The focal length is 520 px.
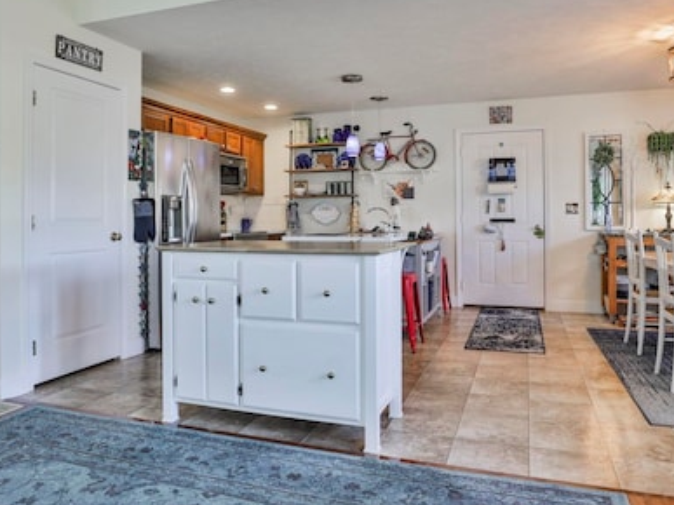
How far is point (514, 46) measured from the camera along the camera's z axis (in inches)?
154

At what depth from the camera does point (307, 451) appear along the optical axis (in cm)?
240

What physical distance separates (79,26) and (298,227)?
3.67 metres

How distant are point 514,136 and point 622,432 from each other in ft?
13.0

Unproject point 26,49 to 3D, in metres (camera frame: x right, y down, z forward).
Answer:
(-1.89, -1.24, 3.14)

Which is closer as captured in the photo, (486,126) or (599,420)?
(599,420)

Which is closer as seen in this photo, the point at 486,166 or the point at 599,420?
the point at 599,420

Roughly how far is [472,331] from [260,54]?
3063 millimetres

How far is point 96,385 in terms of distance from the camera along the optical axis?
3.41m

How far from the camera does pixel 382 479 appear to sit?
2144mm

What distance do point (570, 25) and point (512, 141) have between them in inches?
95.9

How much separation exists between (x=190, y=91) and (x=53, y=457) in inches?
159

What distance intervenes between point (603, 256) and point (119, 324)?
472cm

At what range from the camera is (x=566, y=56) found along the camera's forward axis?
13.7 feet

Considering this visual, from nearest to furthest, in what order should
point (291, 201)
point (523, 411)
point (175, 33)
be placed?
1. point (523, 411)
2. point (175, 33)
3. point (291, 201)

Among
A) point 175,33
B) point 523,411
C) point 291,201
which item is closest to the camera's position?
point 523,411

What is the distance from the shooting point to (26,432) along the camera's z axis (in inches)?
105

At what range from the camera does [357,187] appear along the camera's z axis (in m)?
6.43

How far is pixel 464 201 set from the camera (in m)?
6.06

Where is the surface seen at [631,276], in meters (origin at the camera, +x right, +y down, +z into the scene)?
(2.41, 0.18, 4.24)

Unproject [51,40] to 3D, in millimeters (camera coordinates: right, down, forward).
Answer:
(-1829, -1365, 3300)

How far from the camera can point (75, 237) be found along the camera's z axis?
3586 millimetres

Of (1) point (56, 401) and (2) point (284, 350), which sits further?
(1) point (56, 401)
